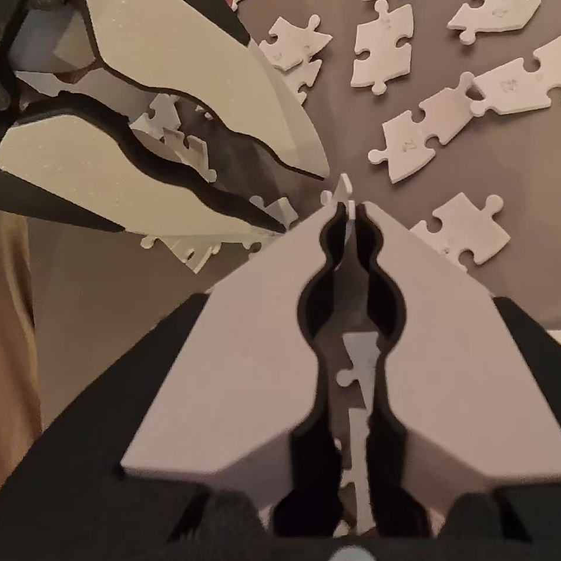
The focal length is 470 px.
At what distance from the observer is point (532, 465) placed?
0.062m

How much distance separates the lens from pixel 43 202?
0.512ft

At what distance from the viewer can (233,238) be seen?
0.585 feet

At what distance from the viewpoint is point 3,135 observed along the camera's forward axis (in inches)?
5.66

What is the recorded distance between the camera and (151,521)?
6.3cm

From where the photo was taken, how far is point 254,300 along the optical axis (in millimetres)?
96

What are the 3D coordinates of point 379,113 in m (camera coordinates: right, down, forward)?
(0.040, -0.066, 0.178)

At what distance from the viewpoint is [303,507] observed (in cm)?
16.3

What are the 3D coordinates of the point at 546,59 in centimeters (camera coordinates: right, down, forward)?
(9.0, -7.4, 14.2)

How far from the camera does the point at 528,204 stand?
0.140 metres

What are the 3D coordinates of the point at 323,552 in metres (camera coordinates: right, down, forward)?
(0.005, 0.030, 0.053)

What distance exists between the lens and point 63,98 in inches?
5.81
